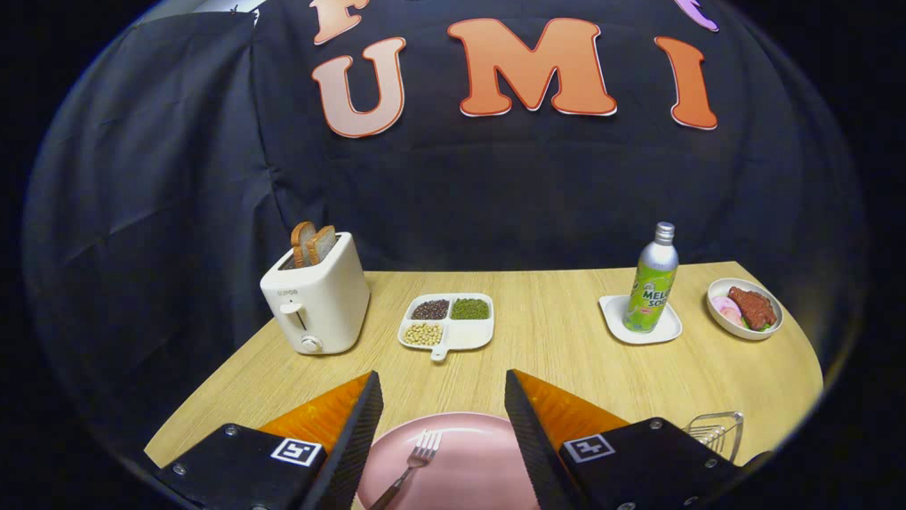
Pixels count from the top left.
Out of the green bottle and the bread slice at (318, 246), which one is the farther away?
The bread slice.

